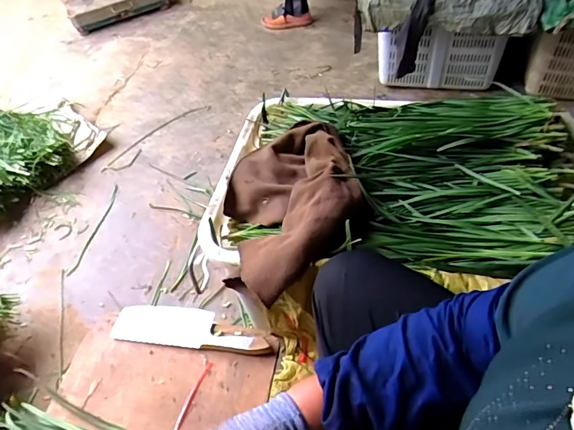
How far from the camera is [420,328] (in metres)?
0.45

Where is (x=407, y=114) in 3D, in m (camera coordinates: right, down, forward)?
(0.250, -0.209, 0.892)

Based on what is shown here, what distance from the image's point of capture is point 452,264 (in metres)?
0.65

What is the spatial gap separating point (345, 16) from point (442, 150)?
1579 millimetres

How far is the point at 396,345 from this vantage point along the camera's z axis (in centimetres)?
44.3

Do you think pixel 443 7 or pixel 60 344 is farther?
pixel 443 7

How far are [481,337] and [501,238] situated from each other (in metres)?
0.34

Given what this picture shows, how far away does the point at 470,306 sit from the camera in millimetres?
440

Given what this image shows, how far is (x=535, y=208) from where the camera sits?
0.72 metres

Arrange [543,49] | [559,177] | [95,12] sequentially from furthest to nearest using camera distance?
[95,12]
[543,49]
[559,177]

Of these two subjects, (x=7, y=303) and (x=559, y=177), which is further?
(x=7, y=303)

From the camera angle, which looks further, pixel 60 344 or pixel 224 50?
pixel 224 50

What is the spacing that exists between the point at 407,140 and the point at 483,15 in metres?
0.76

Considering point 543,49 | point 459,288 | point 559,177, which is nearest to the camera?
point 459,288

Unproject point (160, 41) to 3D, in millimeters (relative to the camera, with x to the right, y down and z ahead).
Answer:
(-603, -831, 2052)

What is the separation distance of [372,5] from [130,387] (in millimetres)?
1292

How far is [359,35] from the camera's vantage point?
1722 millimetres

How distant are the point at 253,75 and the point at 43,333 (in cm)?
121.3

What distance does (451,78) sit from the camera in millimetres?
1618

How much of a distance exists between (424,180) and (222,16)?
1.79m

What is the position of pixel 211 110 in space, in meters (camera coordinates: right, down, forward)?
(-0.289, -0.404, 1.655)

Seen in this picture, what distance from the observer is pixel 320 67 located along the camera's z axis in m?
1.79

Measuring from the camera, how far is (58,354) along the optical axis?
3.412 ft
